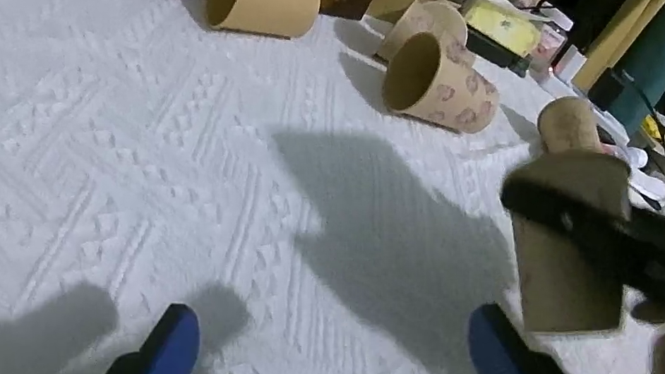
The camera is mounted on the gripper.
Q1. If you had to point to where the white cloth located at (72, 164) isn't, would you point left or right of centre? Return JSON.
A1. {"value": "right"}

Q2. If you stood beside the camera facing the same way as the lens, which side is the white cloth located at (72, 164) on, right or left? Return JSON.
A2. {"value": "left"}

Q3. Would the printed cup located at (433, 87) be in the half of this photo touching the neighbouring image if the neighbour went on the left? Return JSON.
A3. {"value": "no"}

